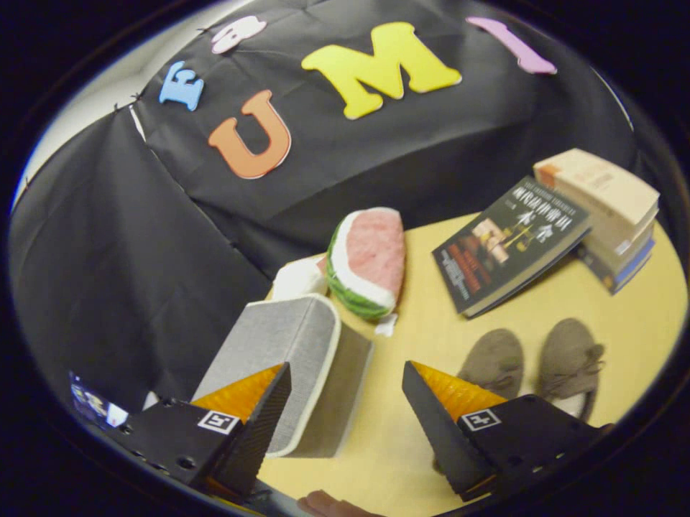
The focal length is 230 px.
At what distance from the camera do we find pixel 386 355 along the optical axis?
353 mm

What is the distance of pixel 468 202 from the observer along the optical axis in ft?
1.888

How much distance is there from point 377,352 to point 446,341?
0.396 ft

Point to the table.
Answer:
(405, 445)

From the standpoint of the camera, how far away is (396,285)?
0.391 metres

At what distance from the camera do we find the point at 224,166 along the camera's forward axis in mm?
725

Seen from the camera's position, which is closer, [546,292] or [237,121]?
[546,292]

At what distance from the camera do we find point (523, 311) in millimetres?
270

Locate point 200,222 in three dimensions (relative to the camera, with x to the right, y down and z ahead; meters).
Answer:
(-0.648, -0.184, 0.879)

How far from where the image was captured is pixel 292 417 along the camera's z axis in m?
0.191

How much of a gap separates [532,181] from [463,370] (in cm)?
39.0

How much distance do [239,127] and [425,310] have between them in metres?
0.832

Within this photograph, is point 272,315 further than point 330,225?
No

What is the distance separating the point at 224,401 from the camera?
79 mm

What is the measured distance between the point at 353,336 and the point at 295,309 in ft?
0.347

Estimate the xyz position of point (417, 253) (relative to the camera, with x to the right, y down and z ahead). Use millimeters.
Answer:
(168, -15, 518)

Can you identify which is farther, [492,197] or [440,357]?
[492,197]

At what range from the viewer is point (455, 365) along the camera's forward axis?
0.894 feet
